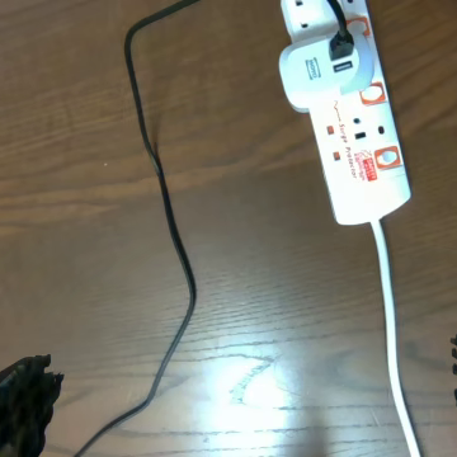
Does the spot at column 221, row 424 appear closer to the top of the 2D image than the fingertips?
No
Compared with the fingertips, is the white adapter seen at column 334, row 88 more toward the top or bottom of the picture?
Top
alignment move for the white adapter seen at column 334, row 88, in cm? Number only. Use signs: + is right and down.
(+7.0, -3.8)
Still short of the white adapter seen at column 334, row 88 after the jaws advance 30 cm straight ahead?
No
